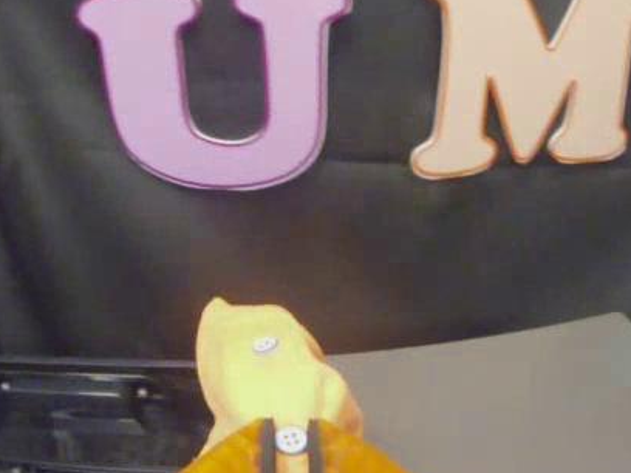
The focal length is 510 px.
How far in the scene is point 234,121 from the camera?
0.578 meters

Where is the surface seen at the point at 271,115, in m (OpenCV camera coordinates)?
(-0.051, -0.162, 0.573)

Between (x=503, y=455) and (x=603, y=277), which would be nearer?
(x=503, y=455)

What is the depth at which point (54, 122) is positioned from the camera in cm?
56.7

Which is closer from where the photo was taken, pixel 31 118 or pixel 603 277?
pixel 31 118

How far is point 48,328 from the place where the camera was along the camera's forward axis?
0.681 meters

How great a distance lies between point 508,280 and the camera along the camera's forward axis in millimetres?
724

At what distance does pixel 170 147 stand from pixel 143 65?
0.401ft

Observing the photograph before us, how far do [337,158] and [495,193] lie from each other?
8.68 inches

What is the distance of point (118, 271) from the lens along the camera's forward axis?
0.682 meters

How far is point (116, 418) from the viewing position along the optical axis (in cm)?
45.3

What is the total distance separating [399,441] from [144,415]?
0.836 ft

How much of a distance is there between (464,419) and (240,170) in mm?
417

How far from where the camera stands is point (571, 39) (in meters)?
0.521

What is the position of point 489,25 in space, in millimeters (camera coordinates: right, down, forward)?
(201, -274, 508)

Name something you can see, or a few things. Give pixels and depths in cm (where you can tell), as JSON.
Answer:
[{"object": "grey counter", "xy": [569, 418], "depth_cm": 35.7}, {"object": "orange buttoned cloth garment", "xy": [263, 371]}]

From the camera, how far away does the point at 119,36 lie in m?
0.507
